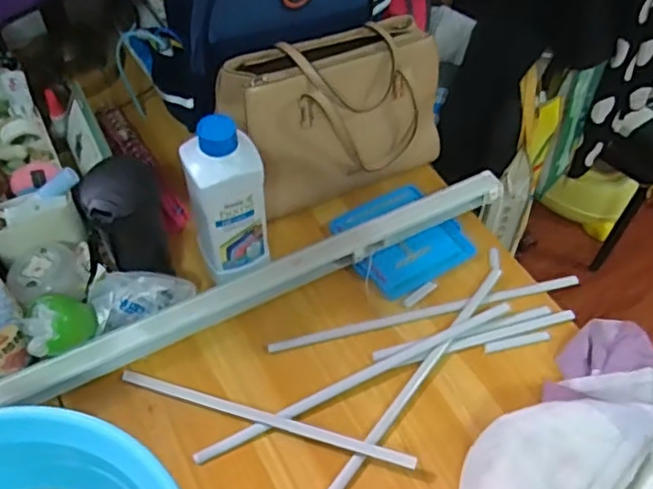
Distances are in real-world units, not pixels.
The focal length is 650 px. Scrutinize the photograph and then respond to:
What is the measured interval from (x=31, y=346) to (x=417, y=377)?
42.4 centimetres

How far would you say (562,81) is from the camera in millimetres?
1120

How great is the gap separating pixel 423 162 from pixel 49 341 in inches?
21.55

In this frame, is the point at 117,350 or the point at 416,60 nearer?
the point at 117,350

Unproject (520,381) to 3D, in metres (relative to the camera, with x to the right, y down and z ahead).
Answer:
(0.226, 0.159, 0.746)

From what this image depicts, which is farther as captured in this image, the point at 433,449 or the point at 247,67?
the point at 247,67

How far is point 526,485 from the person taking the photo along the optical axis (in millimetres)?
596

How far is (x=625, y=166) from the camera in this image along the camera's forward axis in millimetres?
1671

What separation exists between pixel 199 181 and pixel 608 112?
834 millimetres

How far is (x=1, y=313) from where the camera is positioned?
67.2cm

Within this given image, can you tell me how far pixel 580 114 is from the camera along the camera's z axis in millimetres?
1184

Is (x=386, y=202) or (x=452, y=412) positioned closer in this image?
(x=452, y=412)

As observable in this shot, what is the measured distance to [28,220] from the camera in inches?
29.60

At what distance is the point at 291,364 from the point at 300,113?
0.997 feet

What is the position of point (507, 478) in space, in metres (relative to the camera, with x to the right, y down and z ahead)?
(0.170, 0.221, 0.603)

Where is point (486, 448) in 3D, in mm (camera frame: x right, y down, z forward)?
(159, 203, 636)

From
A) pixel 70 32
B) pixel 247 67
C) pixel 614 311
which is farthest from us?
pixel 614 311

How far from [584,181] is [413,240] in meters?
0.997

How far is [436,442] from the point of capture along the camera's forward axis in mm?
698

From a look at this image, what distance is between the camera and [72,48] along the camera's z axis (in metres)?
1.019

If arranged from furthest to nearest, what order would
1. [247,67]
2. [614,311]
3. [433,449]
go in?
[614,311] > [247,67] > [433,449]

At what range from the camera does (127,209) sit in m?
0.679

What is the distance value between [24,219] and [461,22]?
70.3 cm
